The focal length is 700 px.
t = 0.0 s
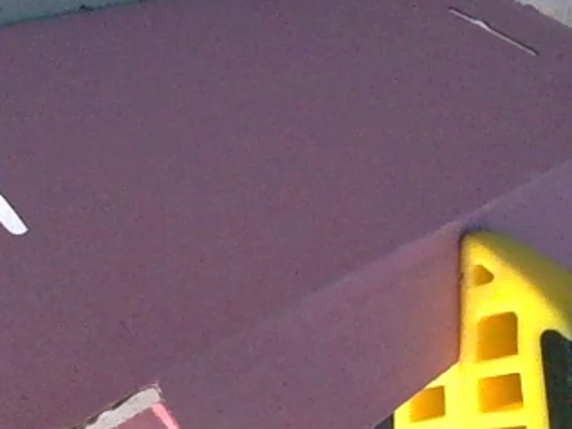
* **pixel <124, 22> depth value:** 21 cm
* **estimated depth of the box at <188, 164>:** 16 cm
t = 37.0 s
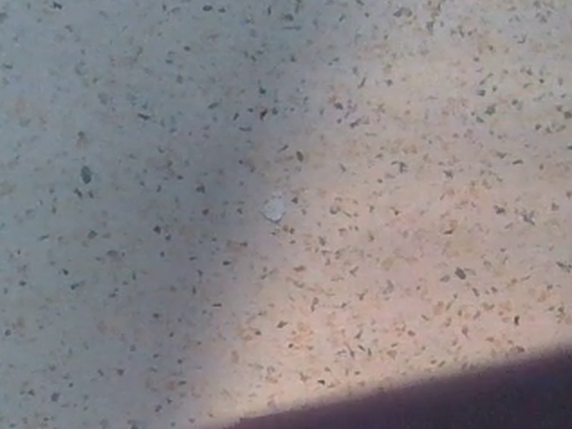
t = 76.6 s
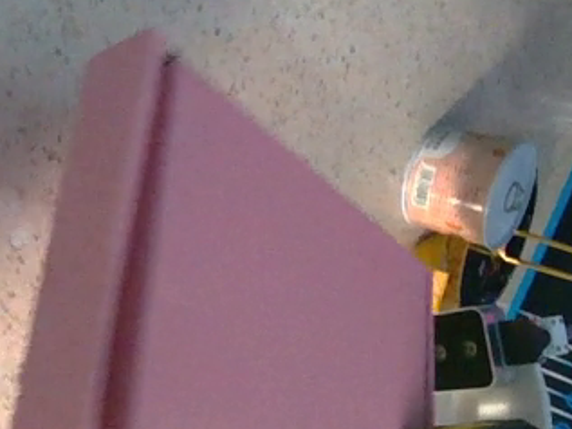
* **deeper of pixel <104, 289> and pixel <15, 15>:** Pixel <15, 15>
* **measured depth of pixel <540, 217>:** 79 cm
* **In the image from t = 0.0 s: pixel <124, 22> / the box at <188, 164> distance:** 7 cm
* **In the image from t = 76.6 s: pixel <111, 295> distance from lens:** 15 cm
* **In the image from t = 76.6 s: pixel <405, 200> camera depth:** 50 cm
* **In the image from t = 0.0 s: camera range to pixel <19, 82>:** 18 cm
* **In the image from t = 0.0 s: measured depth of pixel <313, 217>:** 15 cm
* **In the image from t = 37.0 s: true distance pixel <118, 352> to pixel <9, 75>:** 10 cm
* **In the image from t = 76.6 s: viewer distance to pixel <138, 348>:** 15 cm
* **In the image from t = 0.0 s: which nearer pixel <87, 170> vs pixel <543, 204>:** Pixel <87, 170>
